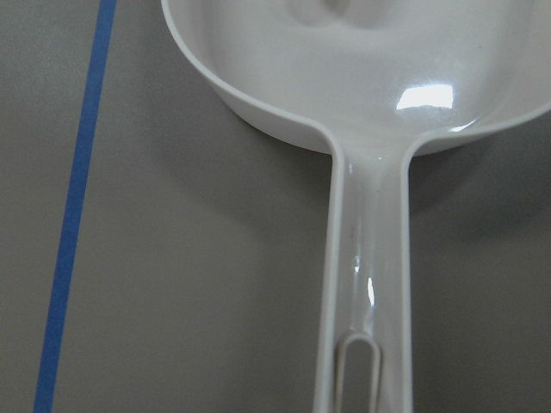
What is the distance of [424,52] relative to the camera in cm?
23.3

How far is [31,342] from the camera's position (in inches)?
8.51

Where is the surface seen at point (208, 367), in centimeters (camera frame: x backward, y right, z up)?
(-21.3, -3.6, -8.5)

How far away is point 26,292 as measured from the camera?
0.220m

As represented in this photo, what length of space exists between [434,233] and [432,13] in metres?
0.130

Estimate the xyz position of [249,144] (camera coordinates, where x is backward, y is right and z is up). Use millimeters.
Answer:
(-231, -15, 37)

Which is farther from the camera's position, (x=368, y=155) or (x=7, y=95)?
(x=7, y=95)

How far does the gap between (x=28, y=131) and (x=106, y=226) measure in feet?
0.245

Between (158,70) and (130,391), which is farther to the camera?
(158,70)

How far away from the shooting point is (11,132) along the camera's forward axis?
0.766 ft

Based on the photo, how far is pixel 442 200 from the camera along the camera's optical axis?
0.737 ft

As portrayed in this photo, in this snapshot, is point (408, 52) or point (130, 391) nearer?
point (130, 391)

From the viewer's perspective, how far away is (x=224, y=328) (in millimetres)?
216

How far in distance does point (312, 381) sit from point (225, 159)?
0.130m

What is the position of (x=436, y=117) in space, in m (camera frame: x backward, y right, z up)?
(-0.226, 0.091, 0.052)

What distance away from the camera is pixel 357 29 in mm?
236

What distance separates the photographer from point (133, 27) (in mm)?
243

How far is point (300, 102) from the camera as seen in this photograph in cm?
22.9

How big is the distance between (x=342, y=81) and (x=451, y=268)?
0.122 meters

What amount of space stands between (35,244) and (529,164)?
0.926 feet

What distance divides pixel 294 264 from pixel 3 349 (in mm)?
164
